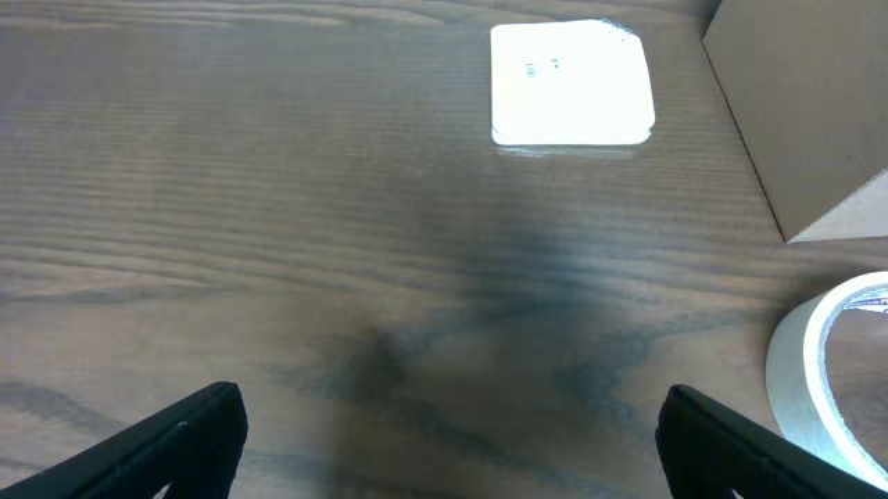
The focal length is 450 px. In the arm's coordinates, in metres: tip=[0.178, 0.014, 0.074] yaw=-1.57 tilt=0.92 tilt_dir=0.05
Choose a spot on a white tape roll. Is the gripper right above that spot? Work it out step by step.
White tape roll: pixel (815, 430)
Going straight down, the gripper lands at: (457, 438)
Offset right in the picture ≈ 0.121 m
Offset up in the picture ≈ 0.002 m
Picture right, in the arm's axes = (cos(yaw), sin(yaw)) = (cos(-1.57), sin(-1.57)) = (0.001, -1.000)
Picture up, in the arm's axes = (-sin(yaw), cos(yaw)) = (1.000, 0.001)
Move = offset right × picture right + offset up × picture up = 0.121 × (0.001, -1.000) + 0.002 × (1.000, 0.001) = (0.002, -0.121) m
New position = tip + move = (0.178, 0.014) + (0.002, -0.121) = (0.180, -0.107) m
Length of the move = √(0.002² + (-0.121)²) = 0.121 m
Lined up (within 0.02 m)? 0.121 ≥ 0.02, so no
